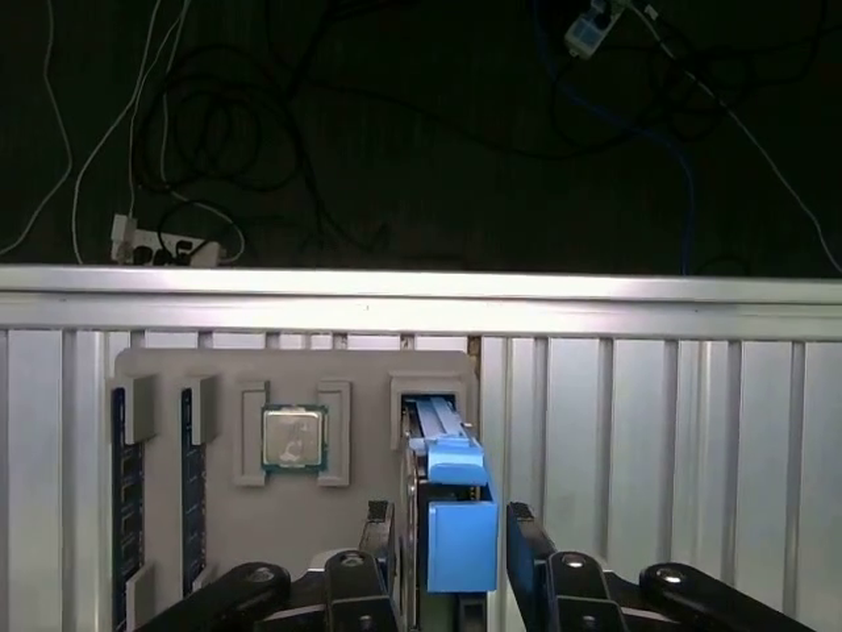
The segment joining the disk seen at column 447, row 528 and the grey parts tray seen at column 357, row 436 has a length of 0.154 m.
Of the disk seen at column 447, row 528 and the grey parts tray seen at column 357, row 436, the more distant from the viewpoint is the grey parts tray.
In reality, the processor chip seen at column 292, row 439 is 0.034 m wide.
